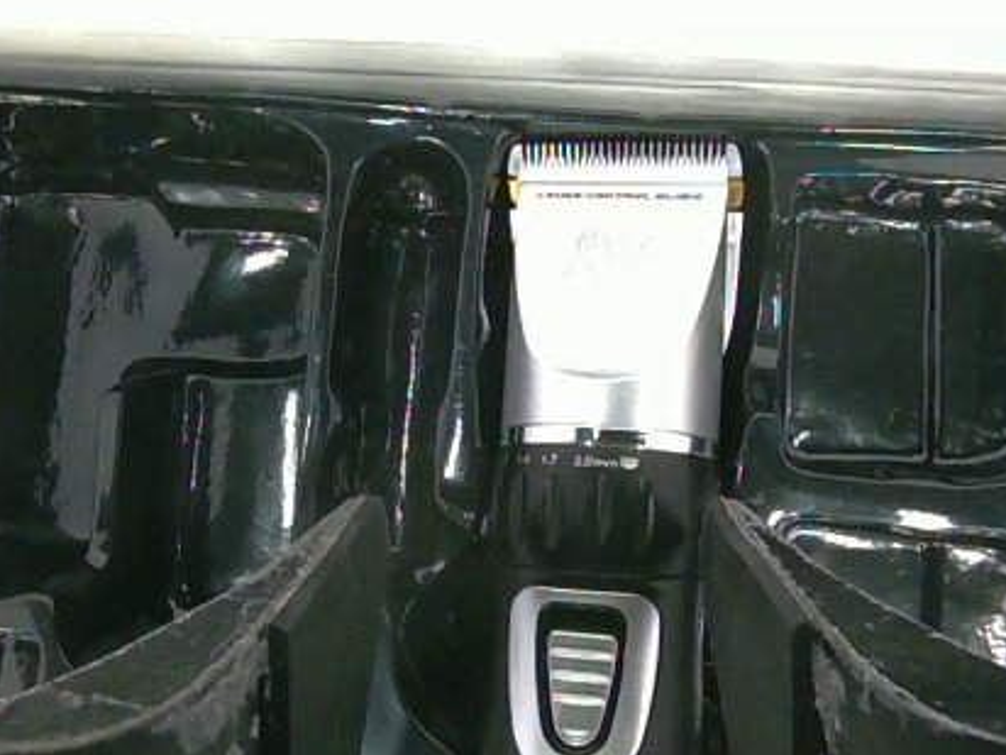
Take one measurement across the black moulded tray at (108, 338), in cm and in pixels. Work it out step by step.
Actual size ≈ 10.6 cm
Edges: (460, 689), (487, 110)
Apparent size = √((487 − 460)² + (689 − 110)²) = 580 px
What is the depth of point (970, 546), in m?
0.165
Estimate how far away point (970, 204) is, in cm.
17.1
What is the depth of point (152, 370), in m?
0.211
